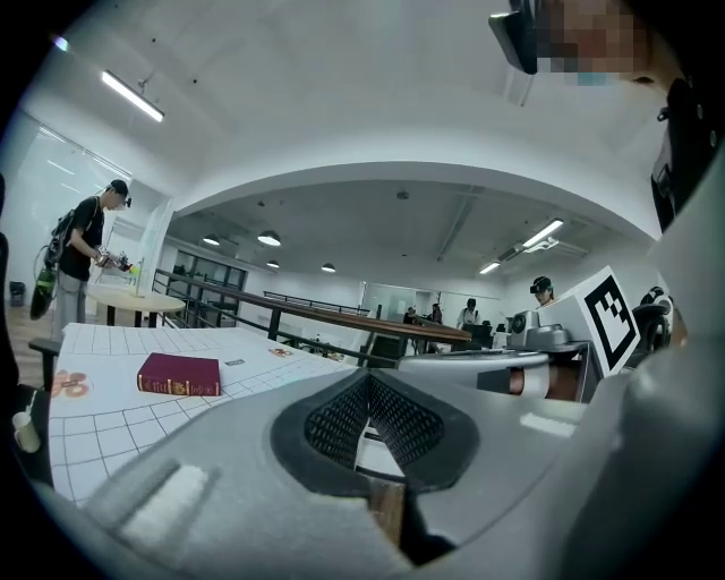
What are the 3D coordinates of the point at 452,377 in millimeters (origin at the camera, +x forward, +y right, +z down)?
(93, 54, 57)

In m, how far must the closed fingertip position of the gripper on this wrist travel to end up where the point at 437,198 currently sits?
3.673

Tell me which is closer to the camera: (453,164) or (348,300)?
(453,164)

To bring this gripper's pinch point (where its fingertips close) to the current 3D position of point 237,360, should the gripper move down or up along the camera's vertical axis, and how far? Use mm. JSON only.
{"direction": "down", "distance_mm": 239}

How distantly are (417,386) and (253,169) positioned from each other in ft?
7.806

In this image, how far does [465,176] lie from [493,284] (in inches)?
238.00

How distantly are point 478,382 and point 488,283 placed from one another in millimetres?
7062

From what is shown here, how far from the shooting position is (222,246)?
4700mm

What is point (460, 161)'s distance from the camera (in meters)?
0.976

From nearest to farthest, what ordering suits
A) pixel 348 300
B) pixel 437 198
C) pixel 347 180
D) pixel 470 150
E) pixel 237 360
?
pixel 237 360 → pixel 470 150 → pixel 347 180 → pixel 437 198 → pixel 348 300

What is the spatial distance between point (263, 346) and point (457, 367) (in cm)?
96.8

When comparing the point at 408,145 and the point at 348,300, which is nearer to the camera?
the point at 408,145

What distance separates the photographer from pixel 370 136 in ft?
3.952

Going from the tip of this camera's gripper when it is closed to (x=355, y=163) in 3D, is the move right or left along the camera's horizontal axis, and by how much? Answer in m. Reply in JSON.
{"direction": "left", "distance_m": 0.089}

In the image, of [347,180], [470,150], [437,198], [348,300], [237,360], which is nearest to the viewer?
[237,360]

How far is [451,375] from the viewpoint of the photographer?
0.094 m

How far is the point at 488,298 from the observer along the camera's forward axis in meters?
5.406

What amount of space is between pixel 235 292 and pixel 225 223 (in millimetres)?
5196

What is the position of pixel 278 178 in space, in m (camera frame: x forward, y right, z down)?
(1.410, -0.855, -1.059)

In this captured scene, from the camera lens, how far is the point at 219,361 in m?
0.488

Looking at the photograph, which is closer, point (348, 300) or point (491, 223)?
point (491, 223)

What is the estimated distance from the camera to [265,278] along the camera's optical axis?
260.49 inches

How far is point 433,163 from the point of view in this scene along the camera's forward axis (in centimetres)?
103.0

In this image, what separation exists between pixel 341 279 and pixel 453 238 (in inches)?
154.57

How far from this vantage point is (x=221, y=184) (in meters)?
1.675

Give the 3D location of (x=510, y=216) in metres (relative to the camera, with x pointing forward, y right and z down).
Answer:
(2.892, 3.117, -1.498)

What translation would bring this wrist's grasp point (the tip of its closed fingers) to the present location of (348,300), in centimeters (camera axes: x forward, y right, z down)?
(593.3, -61.6, 46.1)
